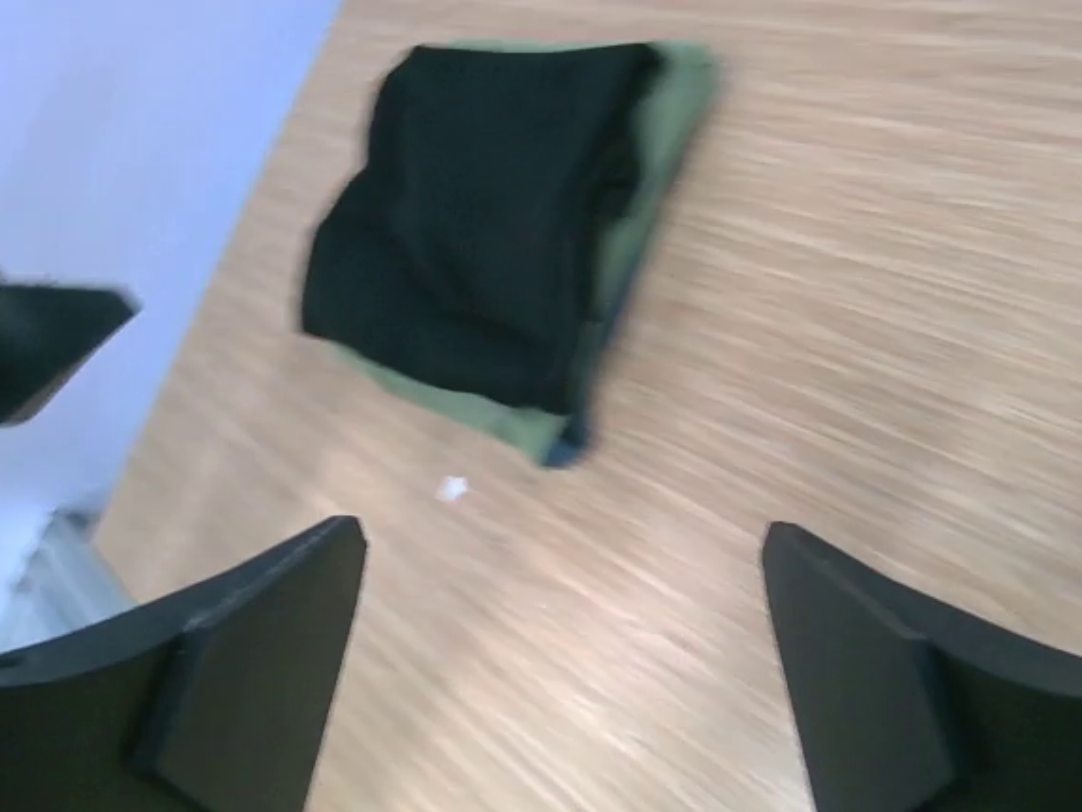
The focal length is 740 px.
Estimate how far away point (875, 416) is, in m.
0.320
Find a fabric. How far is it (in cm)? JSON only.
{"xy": [554, 439], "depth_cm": 38.0}
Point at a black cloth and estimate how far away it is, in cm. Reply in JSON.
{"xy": [452, 255], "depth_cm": 39.1}
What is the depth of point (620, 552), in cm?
37.0
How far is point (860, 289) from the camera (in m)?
0.335
